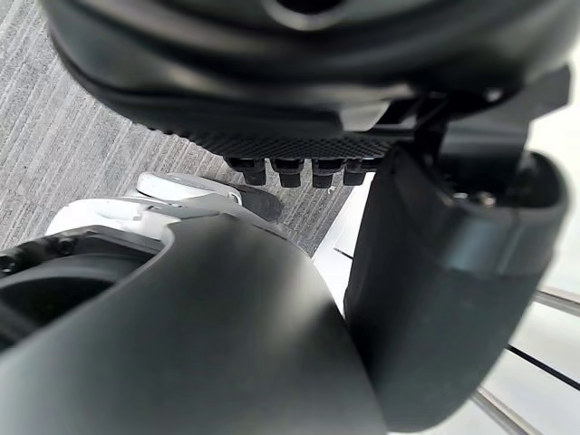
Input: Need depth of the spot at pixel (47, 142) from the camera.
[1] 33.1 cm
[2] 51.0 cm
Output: [2]
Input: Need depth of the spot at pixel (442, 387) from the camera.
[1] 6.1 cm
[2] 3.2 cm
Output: [1]
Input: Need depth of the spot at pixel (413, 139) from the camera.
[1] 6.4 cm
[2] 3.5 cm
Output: [1]
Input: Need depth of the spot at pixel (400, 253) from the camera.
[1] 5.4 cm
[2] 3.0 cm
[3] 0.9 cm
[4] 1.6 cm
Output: [1]
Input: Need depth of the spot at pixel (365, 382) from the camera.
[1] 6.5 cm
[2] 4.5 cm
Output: [1]
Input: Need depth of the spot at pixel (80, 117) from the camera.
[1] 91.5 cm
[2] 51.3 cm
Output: [2]
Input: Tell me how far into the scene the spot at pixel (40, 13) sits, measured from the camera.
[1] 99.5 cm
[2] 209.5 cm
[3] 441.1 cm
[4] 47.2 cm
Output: [4]
